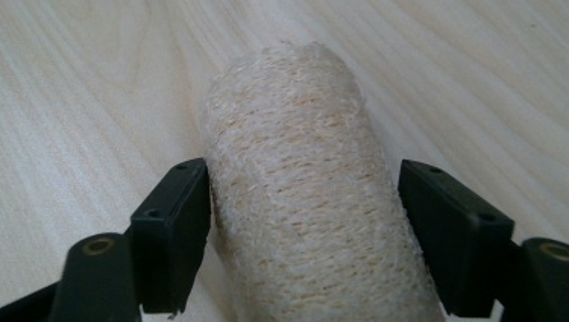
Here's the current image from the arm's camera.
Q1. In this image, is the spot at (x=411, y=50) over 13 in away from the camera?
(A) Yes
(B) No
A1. B

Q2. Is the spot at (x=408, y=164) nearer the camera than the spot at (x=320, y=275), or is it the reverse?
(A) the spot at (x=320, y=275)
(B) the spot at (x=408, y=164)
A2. A

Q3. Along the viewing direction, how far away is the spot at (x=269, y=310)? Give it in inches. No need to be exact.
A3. 3 in

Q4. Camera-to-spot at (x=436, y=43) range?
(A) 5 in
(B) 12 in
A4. A

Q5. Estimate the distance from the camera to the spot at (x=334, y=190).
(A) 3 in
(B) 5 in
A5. A

